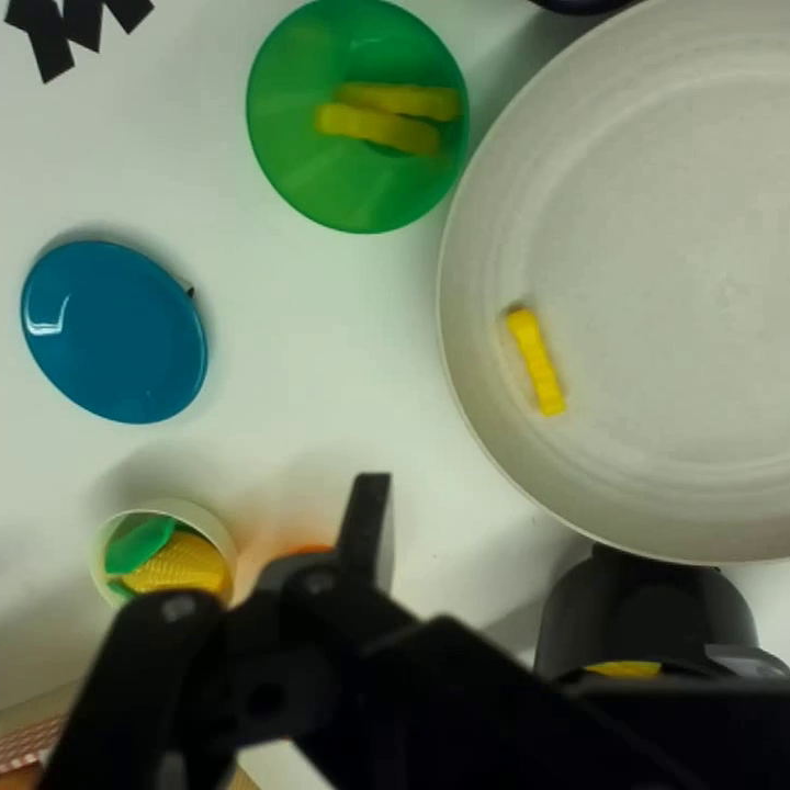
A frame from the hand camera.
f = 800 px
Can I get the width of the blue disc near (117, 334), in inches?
Around 3.9 in.
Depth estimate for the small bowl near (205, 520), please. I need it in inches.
Around 16.7 in.
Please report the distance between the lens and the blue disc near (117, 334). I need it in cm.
Around 40.0 cm.
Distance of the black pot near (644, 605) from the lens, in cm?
Around 37.3 cm.
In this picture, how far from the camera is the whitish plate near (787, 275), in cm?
Around 34.6 cm.
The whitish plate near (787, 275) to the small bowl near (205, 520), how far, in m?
Around 0.307 m.
